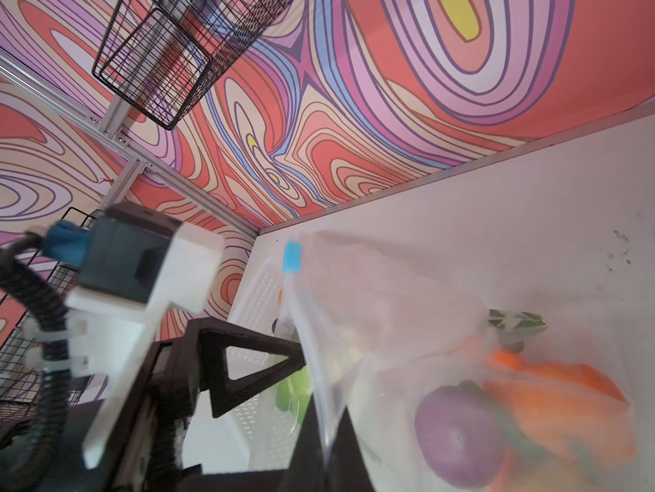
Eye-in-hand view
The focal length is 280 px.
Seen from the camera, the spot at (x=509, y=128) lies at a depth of 0.445 m.
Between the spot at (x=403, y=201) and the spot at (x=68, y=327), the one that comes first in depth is the spot at (x=68, y=327).
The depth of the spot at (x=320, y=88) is 0.481 m.
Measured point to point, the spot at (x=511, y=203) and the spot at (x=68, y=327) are 0.489 m apart.
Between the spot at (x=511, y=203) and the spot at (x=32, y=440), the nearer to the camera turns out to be the spot at (x=32, y=440).
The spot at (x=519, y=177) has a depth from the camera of 0.422 m.
